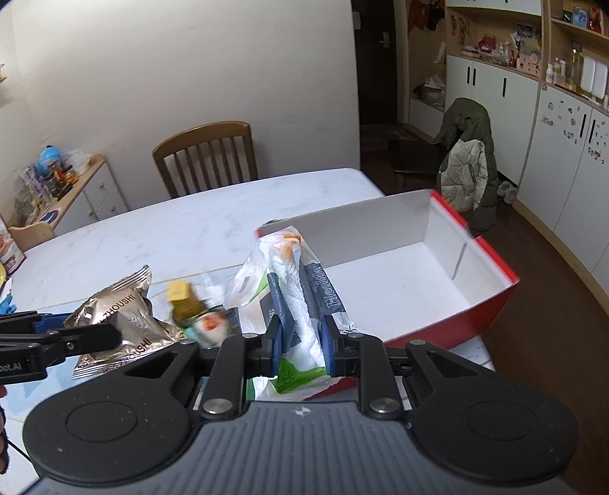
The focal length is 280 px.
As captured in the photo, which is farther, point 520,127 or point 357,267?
point 520,127

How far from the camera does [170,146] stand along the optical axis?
3.552 feet

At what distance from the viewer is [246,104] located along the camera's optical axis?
3.807ft

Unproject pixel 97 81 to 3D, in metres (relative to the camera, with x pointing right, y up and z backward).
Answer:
(-0.928, 0.785, -0.862)

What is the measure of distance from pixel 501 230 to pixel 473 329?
5.485 ft

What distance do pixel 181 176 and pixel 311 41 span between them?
862mm

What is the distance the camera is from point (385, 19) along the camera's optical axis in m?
2.112

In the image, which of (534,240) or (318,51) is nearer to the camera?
(318,51)

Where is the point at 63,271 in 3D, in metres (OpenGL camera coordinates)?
(-0.621, -0.045, -0.548)

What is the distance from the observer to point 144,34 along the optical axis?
0.806 meters

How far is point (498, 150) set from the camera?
5.458 feet

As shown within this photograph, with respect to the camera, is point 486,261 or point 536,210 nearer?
point 486,261

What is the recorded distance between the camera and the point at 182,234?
23.00 inches

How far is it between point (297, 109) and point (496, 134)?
1.540 m

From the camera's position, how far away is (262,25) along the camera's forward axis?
92.6cm

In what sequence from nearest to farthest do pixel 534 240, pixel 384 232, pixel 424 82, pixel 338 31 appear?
pixel 384 232
pixel 338 31
pixel 534 240
pixel 424 82

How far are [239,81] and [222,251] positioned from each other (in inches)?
37.48

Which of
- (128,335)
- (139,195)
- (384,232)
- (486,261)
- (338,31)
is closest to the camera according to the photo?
(128,335)

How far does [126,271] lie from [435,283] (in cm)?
58.8

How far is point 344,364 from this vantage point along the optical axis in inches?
3.64

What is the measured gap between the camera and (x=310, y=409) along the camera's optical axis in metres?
0.056

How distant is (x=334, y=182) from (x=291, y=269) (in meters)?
0.545

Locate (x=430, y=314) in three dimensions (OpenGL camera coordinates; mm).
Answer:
(186, -88, -375)
